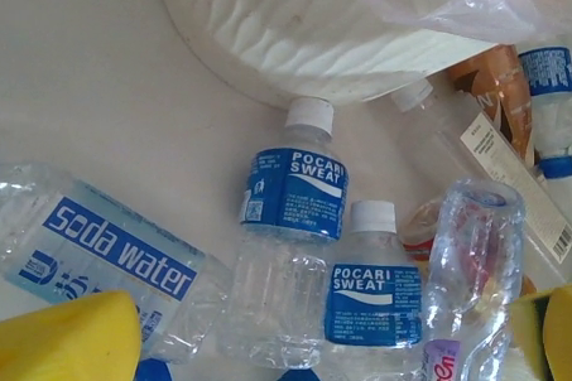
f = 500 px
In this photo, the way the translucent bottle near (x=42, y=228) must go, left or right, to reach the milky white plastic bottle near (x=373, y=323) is right.
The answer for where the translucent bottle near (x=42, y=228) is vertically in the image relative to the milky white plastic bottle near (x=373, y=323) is up.
